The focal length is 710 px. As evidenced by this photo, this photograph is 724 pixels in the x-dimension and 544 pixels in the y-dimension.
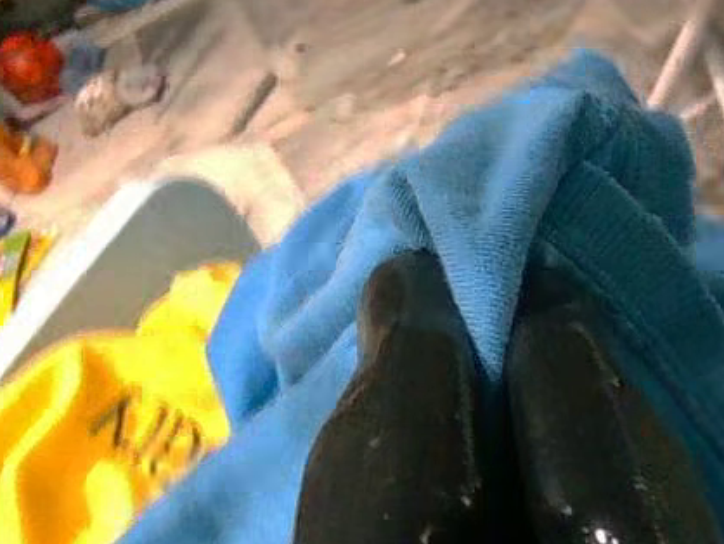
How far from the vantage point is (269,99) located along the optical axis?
157.6 centimetres

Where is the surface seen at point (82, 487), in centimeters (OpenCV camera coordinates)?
(-10.5, 8.1, 28.0)

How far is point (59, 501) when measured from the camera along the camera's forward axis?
27.8 cm

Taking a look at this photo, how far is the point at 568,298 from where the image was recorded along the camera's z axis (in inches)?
3.09

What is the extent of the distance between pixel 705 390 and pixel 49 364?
25.9 cm

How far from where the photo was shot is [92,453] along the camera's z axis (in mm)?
285

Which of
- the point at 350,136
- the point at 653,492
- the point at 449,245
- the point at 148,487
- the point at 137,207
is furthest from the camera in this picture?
the point at 350,136

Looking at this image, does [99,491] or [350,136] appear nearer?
[99,491]

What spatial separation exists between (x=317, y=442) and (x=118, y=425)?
24.4cm

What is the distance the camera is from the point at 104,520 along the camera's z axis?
274 millimetres

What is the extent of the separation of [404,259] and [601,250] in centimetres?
3.0

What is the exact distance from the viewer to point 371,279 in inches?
3.35

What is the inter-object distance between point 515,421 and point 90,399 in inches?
9.97

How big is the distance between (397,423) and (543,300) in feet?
0.083

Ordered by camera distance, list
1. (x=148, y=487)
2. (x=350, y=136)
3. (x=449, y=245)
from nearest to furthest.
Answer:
(x=449, y=245) → (x=148, y=487) → (x=350, y=136)

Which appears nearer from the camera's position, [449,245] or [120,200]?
[449,245]

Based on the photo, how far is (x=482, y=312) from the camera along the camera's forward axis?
0.077 metres

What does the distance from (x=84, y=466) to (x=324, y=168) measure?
3.684ft

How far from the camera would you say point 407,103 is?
139.3 cm

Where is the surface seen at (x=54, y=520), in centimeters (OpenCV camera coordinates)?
(-11.2, 9.1, 27.5)

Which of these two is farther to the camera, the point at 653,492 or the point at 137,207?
the point at 137,207

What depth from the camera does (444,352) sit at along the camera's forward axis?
70 mm

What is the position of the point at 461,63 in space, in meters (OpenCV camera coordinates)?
(0.200, -0.420, 1.398)
